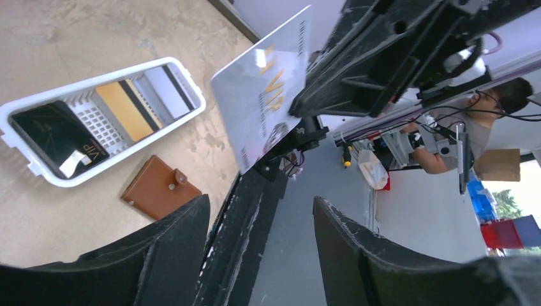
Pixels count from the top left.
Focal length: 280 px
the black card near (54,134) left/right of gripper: Left.
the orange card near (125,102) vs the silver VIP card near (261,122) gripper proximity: The silver VIP card.
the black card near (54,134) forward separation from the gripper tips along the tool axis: 14.3 centimetres.
